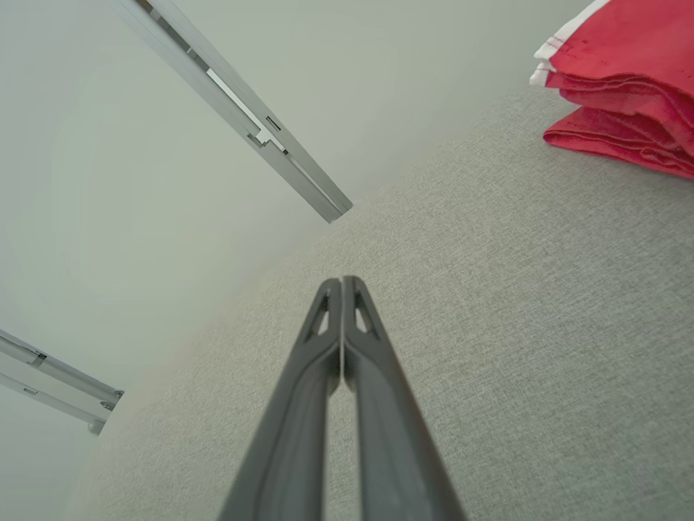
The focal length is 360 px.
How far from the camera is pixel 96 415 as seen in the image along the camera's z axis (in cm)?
111.2

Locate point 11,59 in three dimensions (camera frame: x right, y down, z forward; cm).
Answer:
(-62.1, -37.3, 60.2)

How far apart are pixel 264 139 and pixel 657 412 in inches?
28.14

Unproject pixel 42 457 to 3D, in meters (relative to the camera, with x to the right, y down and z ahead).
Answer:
(-0.859, 0.558, 0.935)

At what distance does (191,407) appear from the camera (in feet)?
1.343

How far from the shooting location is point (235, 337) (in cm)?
45.1

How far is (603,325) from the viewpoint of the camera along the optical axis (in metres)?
0.190

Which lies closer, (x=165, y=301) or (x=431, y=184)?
(x=431, y=184)

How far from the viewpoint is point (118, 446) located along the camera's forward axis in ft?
1.620

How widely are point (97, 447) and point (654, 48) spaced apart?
0.828m

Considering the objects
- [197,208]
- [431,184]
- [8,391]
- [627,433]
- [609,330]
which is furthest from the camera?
[8,391]

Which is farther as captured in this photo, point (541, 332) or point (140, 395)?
point (140, 395)

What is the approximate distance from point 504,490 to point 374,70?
670 millimetres

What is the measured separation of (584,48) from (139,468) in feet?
1.912

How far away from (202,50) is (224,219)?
13.70 inches

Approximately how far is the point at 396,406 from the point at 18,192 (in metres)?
1.030

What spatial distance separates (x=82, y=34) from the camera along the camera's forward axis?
1.941 ft

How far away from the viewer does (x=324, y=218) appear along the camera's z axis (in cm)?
83.4

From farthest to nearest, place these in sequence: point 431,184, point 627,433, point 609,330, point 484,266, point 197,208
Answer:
point 197,208 → point 431,184 → point 484,266 → point 609,330 → point 627,433

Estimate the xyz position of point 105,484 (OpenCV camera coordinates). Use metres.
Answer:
(-0.318, 0.295, 0.444)

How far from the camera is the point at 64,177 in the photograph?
73.8cm

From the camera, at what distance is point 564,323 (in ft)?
0.666

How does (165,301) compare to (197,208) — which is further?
(165,301)
